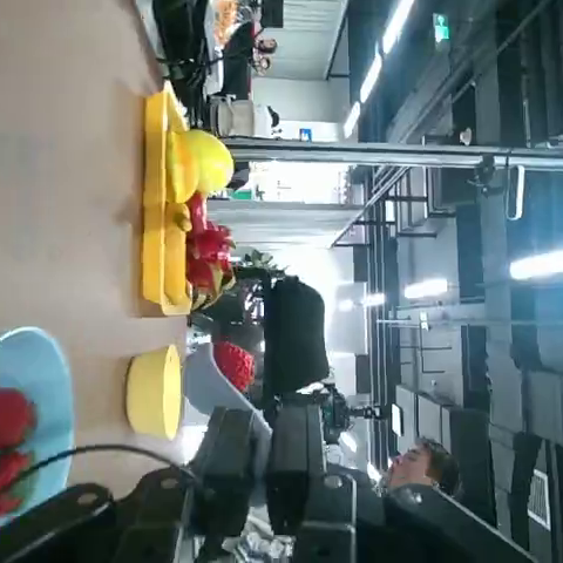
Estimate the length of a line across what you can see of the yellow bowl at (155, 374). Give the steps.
Actual size ~ 9.7 cm
Opposite edges: (154, 352), (154, 434)
Size in pixels = 434 - 352 = 82 px
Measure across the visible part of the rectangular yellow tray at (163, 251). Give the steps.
Actual size ~ 31.0 cm
Opposite edges: (162, 92), (166, 315)
Size in pixels = sqrt((166 - 162)**2 + (315 - 92)**2) = 223 px
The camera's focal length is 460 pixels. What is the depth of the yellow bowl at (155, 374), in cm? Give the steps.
Depth = focal length * actual size / size in pixels = 460 * 9.7 / 82 = 54.4 cm
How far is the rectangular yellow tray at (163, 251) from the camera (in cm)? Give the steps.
Depth = focal length * actual size / size in pixels = 460 * 31.0 / 223 = 63.9 cm
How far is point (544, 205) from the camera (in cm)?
386.1
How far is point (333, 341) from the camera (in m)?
7.043
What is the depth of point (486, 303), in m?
4.691
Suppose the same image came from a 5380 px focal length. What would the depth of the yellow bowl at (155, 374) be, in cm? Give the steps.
Depth = focal length * actual size / size in pixels = 5380 * 9.7 / 82 = 636.4 cm
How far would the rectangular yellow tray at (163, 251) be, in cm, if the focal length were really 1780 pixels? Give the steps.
Depth = focal length * actual size / size in pixels = 1780 * 31.0 / 223 = 247.4 cm
